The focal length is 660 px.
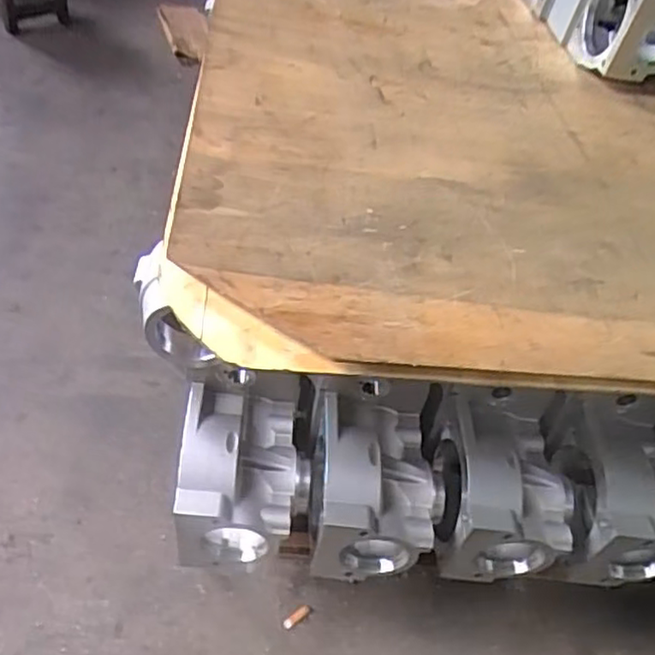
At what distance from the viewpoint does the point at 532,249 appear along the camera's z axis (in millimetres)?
744

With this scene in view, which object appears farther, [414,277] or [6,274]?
[6,274]

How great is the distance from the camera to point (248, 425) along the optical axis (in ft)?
2.62

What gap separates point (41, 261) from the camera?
136.1cm

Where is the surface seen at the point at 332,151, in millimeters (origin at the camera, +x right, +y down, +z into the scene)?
(5, -216, 823)

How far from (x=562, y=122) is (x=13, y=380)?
971 mm

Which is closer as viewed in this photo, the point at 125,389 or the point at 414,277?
the point at 414,277

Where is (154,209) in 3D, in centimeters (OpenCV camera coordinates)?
(-38.8, -26.5, 146.5)

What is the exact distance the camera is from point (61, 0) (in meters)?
2.38

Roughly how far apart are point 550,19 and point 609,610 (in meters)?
0.91

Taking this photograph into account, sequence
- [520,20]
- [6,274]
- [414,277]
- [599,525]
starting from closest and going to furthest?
[414,277]
[599,525]
[520,20]
[6,274]

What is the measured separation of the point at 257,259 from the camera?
681mm

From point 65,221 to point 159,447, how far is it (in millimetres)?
641

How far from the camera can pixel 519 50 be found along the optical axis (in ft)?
3.39

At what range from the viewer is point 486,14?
3.591 ft

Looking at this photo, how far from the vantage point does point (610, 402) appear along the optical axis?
0.82 metres

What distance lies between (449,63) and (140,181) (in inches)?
31.62

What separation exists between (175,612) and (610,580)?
563 millimetres

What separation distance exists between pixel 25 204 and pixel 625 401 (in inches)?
50.23

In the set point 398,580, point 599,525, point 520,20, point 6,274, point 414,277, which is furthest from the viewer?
point 6,274

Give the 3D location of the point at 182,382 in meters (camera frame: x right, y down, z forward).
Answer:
(-0.256, 0.097, 1.151)

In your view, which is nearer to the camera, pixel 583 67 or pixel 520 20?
pixel 583 67

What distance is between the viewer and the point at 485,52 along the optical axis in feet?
3.35
